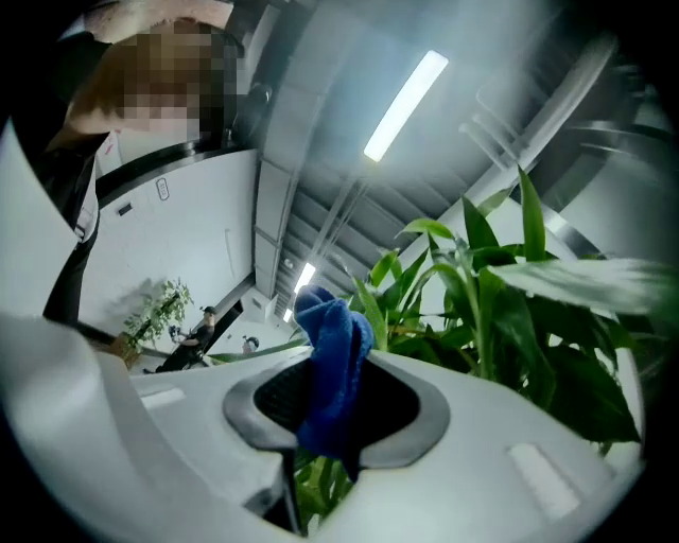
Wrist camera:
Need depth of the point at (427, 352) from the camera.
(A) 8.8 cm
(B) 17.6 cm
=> (B) 17.6 cm
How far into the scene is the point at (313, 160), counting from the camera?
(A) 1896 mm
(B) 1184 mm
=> (A) 1896 mm
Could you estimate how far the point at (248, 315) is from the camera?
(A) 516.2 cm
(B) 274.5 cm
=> (A) 516.2 cm
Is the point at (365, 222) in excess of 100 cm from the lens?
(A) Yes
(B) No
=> (A) Yes
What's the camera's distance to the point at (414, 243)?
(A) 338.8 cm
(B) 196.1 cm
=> (B) 196.1 cm
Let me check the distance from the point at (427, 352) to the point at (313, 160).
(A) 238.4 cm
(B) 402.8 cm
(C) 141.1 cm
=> (A) 238.4 cm
